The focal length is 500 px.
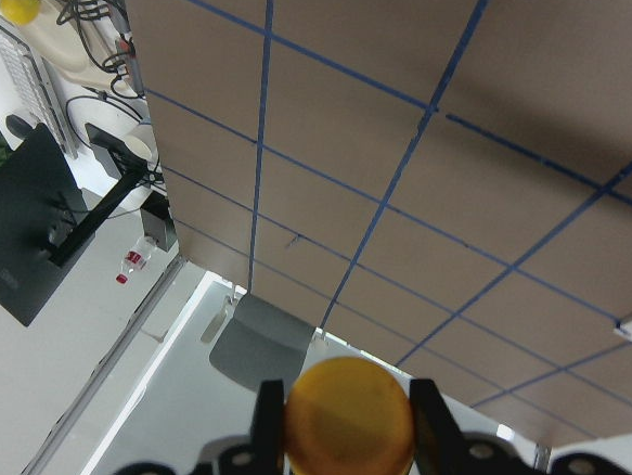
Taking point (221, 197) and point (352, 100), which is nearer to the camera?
point (352, 100)

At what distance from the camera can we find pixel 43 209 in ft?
3.806

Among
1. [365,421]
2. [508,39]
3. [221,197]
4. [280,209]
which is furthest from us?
[221,197]

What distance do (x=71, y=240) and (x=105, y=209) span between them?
0.110 metres

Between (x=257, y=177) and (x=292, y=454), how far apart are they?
857 mm

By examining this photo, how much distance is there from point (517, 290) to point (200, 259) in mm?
912

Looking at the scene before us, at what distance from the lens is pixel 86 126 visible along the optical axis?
4.170 feet

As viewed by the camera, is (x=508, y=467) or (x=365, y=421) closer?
(x=508, y=467)

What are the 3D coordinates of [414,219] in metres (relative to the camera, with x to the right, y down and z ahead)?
(0.168, -0.031, 0.861)

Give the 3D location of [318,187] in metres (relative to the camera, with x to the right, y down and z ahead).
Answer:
(0.004, -0.091, 0.910)

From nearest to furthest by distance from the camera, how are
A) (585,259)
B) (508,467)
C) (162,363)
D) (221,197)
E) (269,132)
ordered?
1. (508,467)
2. (585,259)
3. (269,132)
4. (221,197)
5. (162,363)

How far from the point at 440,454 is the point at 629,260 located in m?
0.727

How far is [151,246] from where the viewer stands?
5.078 ft

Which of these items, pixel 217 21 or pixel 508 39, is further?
pixel 217 21

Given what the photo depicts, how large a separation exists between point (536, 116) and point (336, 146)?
0.304m

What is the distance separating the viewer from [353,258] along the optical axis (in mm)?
1066

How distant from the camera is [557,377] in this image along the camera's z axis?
42.77 inches

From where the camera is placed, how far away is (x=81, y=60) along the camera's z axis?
98.6cm

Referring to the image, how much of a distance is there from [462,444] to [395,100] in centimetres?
60.2

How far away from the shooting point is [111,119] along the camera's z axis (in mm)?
1197

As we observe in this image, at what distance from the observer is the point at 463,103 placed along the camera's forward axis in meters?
0.624

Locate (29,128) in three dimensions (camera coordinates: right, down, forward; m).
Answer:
(-0.799, -0.304, 1.389)

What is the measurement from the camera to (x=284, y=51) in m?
0.684
